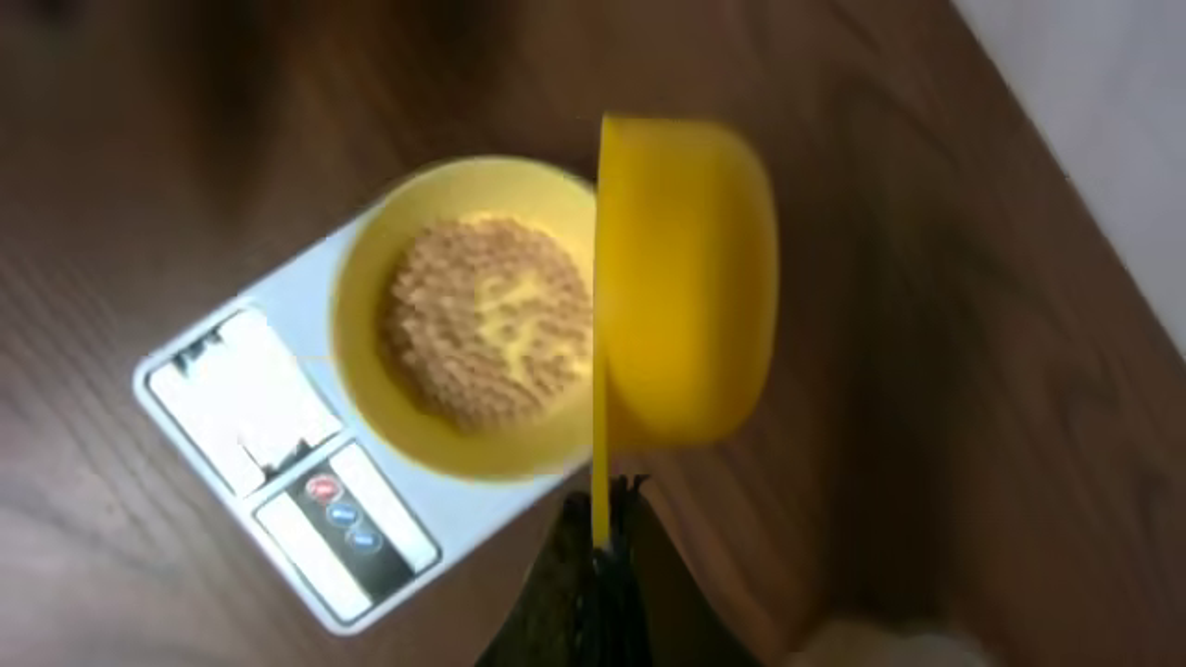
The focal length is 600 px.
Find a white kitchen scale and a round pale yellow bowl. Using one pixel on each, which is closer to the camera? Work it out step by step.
White kitchen scale: at (360, 521), depth ≈ 27.1 cm
Round pale yellow bowl: at (504, 186), depth ≈ 23.3 cm
Comparison: 23.3 < 27.1
Closer to the camera: round pale yellow bowl
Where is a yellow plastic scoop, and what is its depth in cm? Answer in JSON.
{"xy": [686, 275], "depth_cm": 8.8}
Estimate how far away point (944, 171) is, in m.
0.37
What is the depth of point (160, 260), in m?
0.27
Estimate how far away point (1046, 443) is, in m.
0.38
